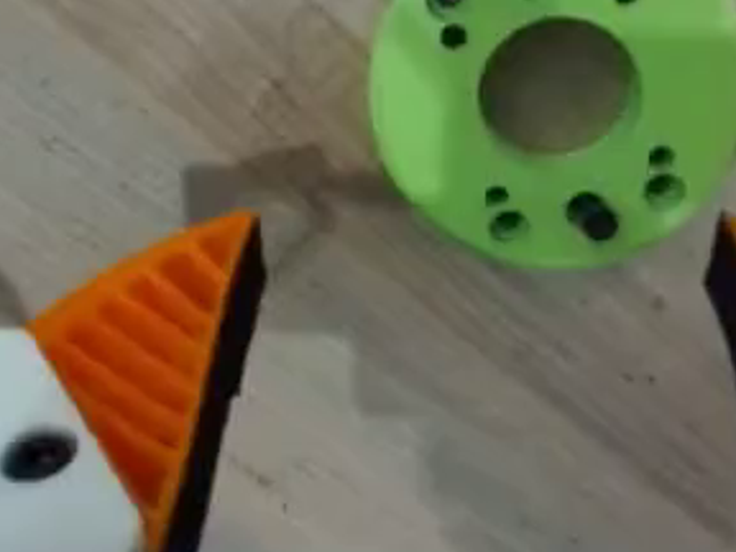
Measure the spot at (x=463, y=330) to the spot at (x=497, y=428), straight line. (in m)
0.033 m
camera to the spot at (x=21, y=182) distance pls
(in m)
0.251 m
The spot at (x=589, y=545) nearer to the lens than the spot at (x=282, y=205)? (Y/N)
N
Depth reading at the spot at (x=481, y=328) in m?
0.260 m
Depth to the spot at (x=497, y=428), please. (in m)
0.273 m
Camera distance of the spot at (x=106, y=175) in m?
0.249 m
